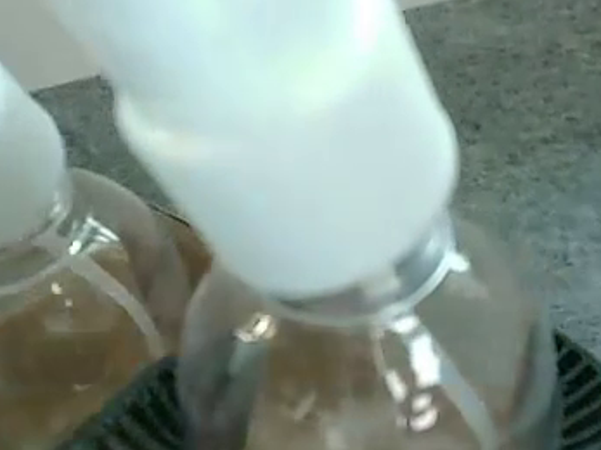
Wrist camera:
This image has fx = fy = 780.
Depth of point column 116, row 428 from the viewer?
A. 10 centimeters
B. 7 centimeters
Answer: A. 10 centimeters
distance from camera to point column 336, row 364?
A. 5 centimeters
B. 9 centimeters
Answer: B. 9 centimeters
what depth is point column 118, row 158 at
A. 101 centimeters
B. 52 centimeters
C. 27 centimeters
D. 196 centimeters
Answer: C. 27 centimeters
